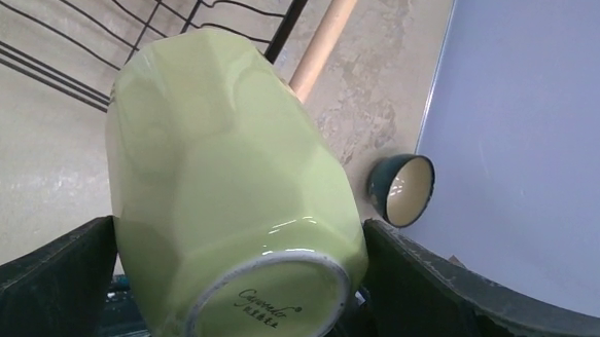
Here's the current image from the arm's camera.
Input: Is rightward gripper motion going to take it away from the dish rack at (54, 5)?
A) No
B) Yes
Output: B
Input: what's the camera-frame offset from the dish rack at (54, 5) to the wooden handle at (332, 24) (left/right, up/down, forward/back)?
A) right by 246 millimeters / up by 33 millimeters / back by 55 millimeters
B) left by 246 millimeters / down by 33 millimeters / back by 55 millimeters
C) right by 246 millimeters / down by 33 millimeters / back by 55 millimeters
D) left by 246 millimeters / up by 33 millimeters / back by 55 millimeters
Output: C
